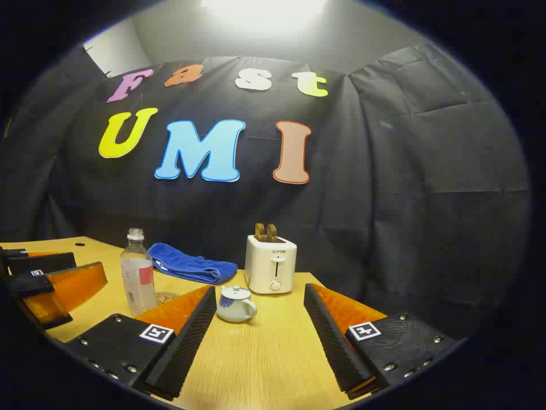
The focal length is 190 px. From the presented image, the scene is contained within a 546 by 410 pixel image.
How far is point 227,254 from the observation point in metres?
0.654

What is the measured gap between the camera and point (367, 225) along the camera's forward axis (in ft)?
2.042

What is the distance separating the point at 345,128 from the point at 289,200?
515mm

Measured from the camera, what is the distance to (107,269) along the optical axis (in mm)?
348

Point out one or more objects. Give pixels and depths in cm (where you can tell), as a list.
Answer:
- matt pale wood-grain table (263,352)
- lidded teapot (236,303): 29.2 cm
- toaster (271,263): 43.2 cm

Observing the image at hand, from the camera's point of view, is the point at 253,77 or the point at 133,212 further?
the point at 253,77

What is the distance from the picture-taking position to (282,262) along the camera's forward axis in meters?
0.438

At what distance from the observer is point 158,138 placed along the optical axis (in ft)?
2.000

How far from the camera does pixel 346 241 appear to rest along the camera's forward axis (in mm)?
663

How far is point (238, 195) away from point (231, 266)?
0.971ft

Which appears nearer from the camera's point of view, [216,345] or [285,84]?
[216,345]

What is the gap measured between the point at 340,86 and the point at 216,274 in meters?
1.248

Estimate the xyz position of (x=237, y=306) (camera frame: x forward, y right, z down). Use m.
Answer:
(0.291, -0.064, 0.220)

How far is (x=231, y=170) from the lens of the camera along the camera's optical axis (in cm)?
65.8

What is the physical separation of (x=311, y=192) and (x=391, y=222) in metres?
0.352

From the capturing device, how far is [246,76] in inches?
29.39

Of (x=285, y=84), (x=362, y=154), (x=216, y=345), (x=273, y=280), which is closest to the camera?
(x=216, y=345)

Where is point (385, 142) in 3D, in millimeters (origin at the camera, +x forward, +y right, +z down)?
(618, 482, -298)
